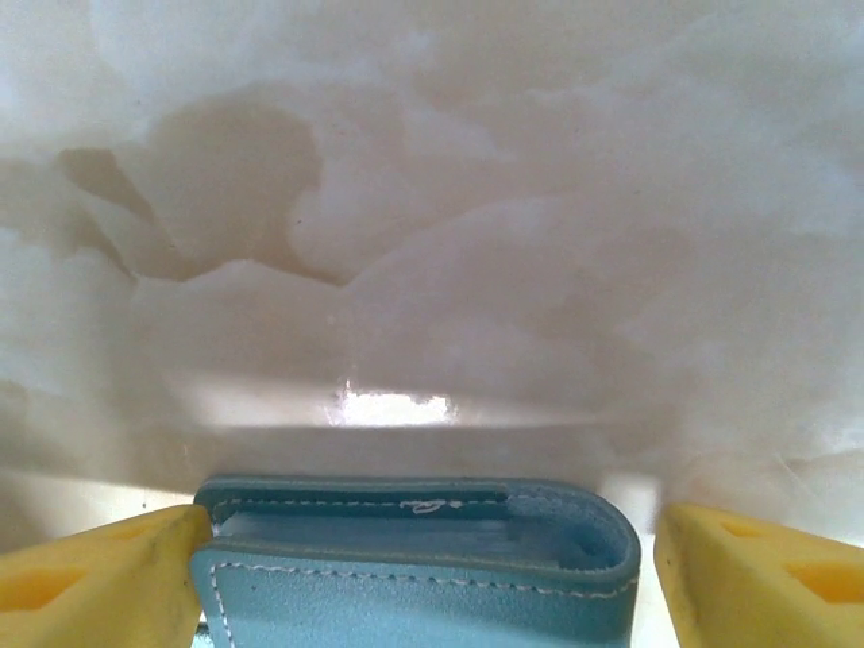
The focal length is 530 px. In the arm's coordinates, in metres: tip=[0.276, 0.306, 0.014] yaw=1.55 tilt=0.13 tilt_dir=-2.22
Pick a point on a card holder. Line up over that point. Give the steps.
Card holder: at (404, 602)
Where the gripper would land: (435, 530)
Error right in the picture ≈ -0.003 m
Error up in the picture ≈ 0.001 m
Picture right, in the arm's axes = (cos(yaw), sin(yaw)) = (cos(1.55), sin(1.55)) = (0.021, 1.000)
Picture up, in the arm's axes = (-sin(yaw), cos(yaw)) = (-1.000, 0.021)
Move = error right · picture right + error up · picture up = -0.003 · (0.021, 1.000) + 0.001 · (-1.000, 0.021) = (-0.001, -0.003) m
New position = tip + move = (0.276, 0.306) + (-0.001, -0.003) = (0.275, 0.303) m
Distance to move = √((-0.001)² + (-0.003)²) = 0.003 m
Lined up before moving (within 0.02 m)? 0.003 < 0.02, so yes
